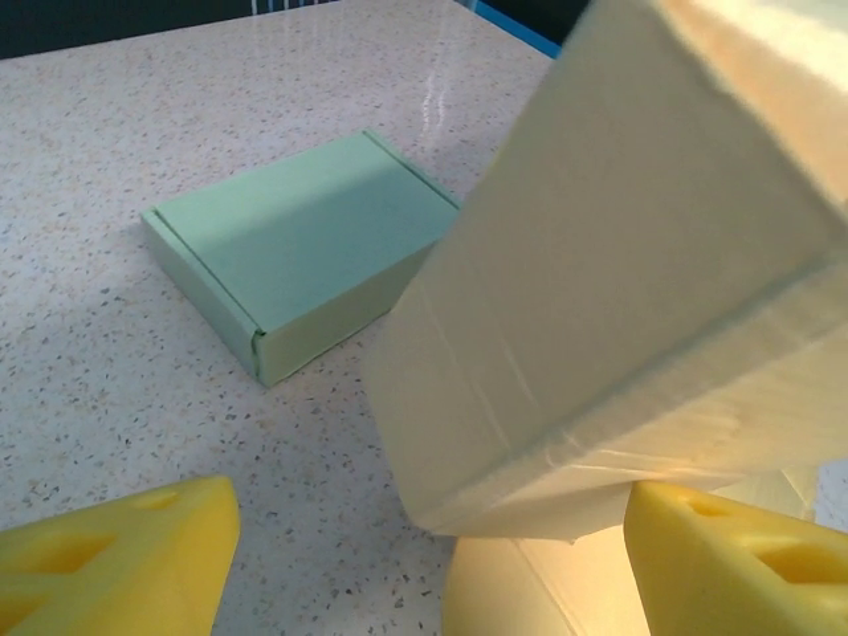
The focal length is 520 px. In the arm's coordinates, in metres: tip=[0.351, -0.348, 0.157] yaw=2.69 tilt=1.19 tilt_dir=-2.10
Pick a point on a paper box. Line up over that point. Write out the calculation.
Paper box: pixel (626, 314)
Spot straight below the gripper: (420, 526)
Gap right in the image ≈ 0.017 m
Gap up in the image ≈ 0.009 m
Image right, in the arm's axes = (cos(yaw), sin(yaw)) = (cos(2.69), sin(2.69)) = (-0.900, 0.436)
Image up, in the arm's axes = (-sin(yaw), cos(yaw)) = (-0.436, -0.900)
Move = gap right × image right + gap up × image up = 0.017 × (-0.900, 0.436) + 0.009 × (-0.436, -0.900) = (-0.019, -0.001) m
New position = tip + move = (0.351, -0.348) + (-0.019, -0.001) = (0.332, -0.349) m
Length of the move = √((-0.019)² + (-0.001)²) = 0.019 m
Lined up before the move (within 0.02 m)? 0.019 < 0.02, so yes
